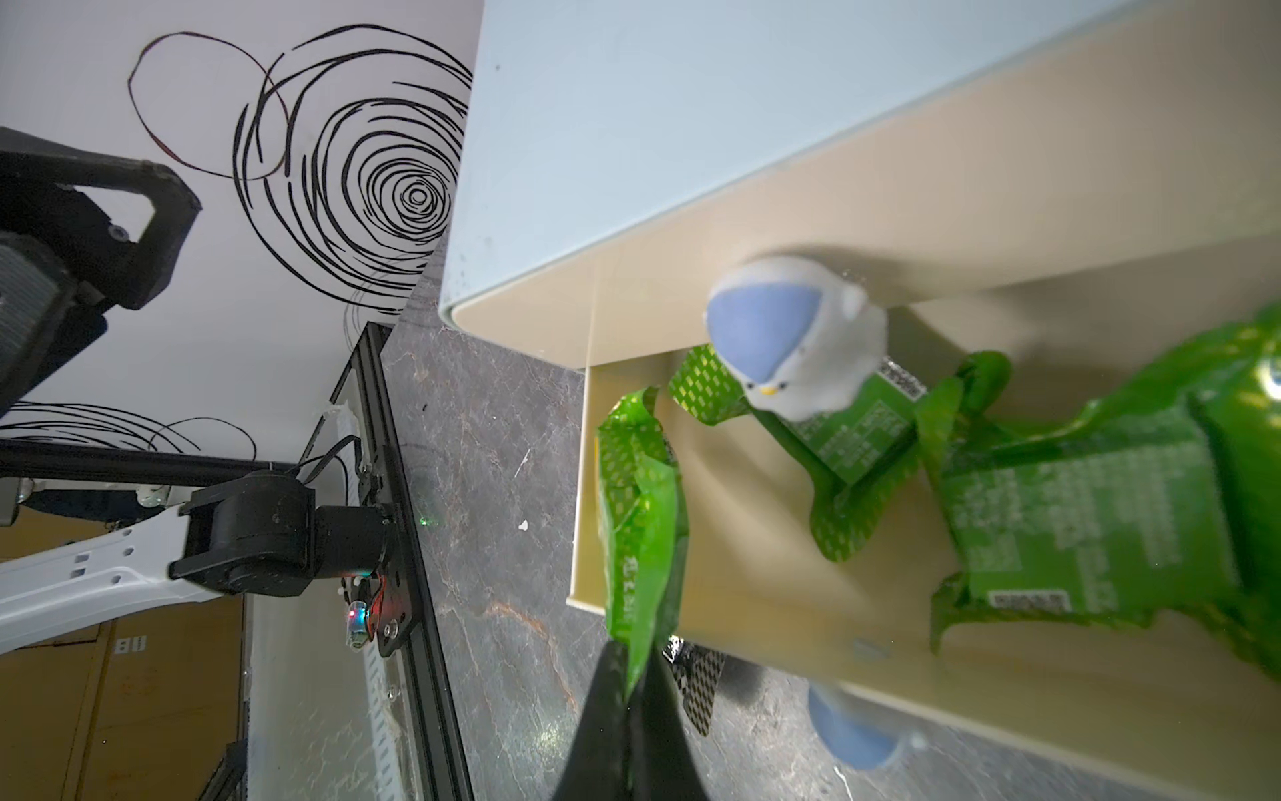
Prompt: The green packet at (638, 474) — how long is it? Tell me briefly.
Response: 6.2 centimetres.

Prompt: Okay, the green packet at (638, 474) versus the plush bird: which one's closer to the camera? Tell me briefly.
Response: The plush bird, by the look of it.

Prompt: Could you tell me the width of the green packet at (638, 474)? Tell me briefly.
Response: About 1.9 centimetres across.

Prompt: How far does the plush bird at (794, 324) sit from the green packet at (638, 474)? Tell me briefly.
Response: Straight line: 5.1 centimetres.

